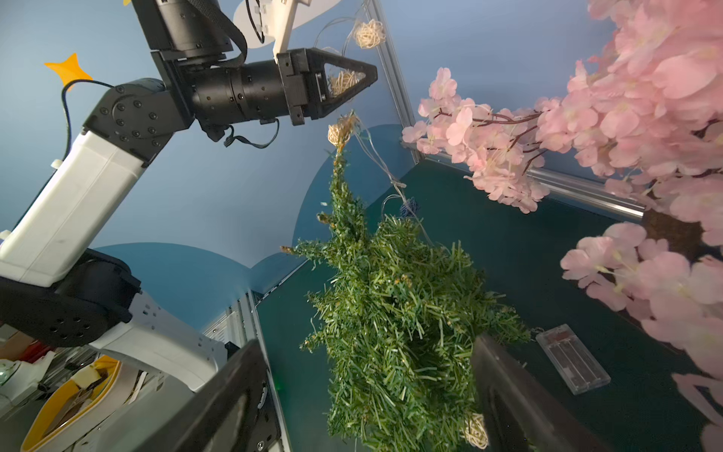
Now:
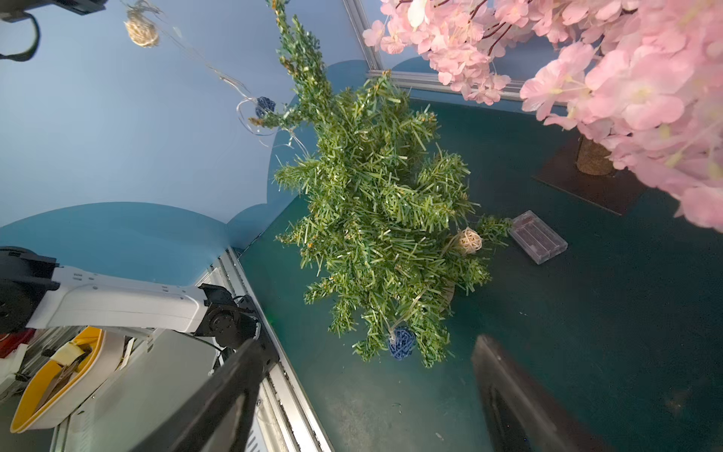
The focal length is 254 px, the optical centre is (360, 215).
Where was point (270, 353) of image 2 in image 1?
[272, 427]
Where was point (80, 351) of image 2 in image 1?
[97, 376]
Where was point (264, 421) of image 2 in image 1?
out of view
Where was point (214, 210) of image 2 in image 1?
[241, 256]
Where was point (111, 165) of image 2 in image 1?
[158, 210]
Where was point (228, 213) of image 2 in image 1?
[254, 259]
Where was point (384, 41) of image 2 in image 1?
[421, 141]
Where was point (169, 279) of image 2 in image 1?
[189, 317]
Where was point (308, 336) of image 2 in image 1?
[312, 417]
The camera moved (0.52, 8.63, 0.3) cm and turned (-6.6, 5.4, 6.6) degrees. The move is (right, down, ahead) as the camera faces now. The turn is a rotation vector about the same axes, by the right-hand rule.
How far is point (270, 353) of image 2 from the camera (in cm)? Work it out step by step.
Match in image 1: (272, 427)
Lens distortion: small, but non-square pixels can throw off triangulation
Estimated depth ≈ 52.1 cm
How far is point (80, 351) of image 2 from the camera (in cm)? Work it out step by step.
Match in image 1: (97, 376)
Lens distortion: small, but non-square pixels can throw off triangulation
Estimated depth ≈ 73.0 cm
